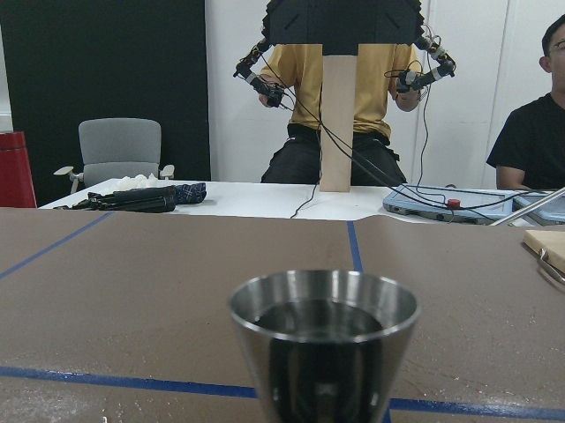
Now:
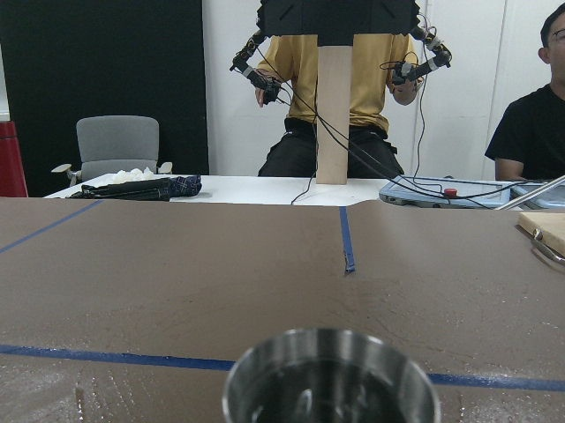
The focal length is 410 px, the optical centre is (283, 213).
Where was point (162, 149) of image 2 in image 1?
[164, 151]
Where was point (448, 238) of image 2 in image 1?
[455, 256]
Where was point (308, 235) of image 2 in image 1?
[318, 252]
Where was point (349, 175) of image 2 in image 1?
[352, 183]
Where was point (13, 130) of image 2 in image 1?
[22, 140]
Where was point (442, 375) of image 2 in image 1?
[457, 404]
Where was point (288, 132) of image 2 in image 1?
[291, 138]
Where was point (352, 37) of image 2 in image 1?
[357, 47]
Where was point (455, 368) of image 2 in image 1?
[470, 397]
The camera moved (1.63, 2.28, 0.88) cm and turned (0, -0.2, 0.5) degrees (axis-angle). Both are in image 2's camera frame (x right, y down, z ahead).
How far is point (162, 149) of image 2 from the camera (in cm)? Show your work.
In image 1: (164, 151)
Lens distortion: small
Without the rotation = (164, 151) rotated by (0, 0.2, -0.5) degrees = (165, 152)
Shift in x = 165 − 162 = 3 px, too small to triangulate
Estimated depth ≈ 239.5 cm
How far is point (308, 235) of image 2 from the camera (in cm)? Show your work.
In image 1: (318, 252)
Lens distortion: small
Without the rotation = (318, 252) rotated by (0, 0.2, -0.5) degrees = (320, 252)
Shift in y = 252 − 235 = 17 px
Pixels from centre = 252 − 213 = 39 px
Depth = (focal length × move down − pixels from centre × move ahead) ÷ shift = (410 × 2.28 − 39 × 0.88) ÷ 17 = (934.8 − 34.32) ÷ 17 = 900.48 ÷ 17 = 53.0 cm
